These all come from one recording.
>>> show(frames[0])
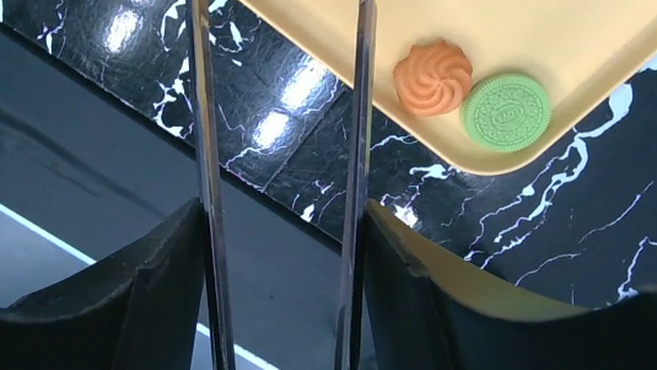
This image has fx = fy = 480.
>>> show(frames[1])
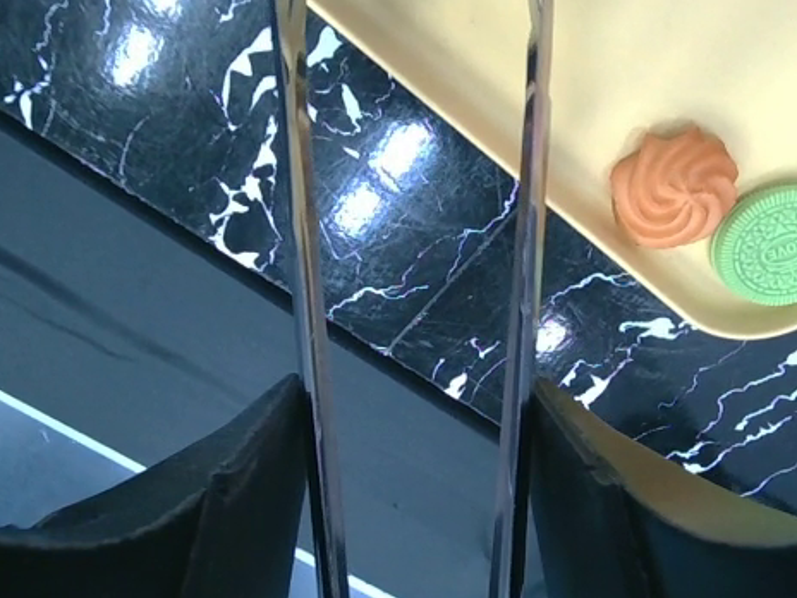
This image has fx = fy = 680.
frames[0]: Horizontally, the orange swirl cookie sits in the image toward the right.
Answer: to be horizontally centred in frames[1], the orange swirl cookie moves left.
